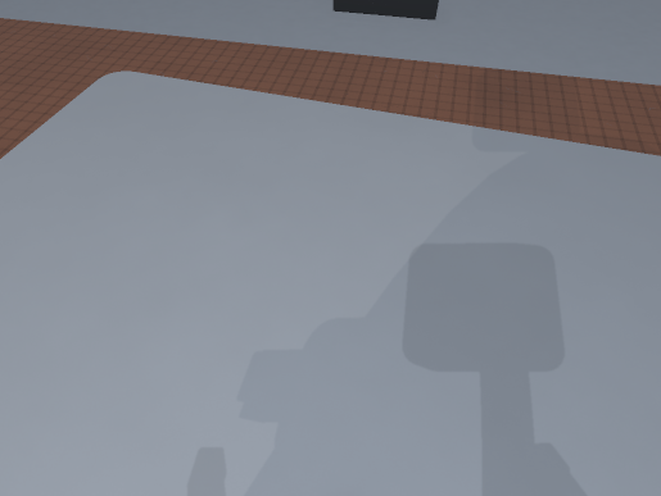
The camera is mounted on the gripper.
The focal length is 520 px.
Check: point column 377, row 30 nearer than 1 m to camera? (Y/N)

N

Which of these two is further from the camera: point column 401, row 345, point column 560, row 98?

point column 560, row 98

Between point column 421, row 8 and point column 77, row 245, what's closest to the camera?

point column 77, row 245

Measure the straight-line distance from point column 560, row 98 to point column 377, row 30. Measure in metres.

2.442

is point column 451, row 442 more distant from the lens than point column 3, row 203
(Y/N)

N

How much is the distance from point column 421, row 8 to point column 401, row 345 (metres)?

2.773

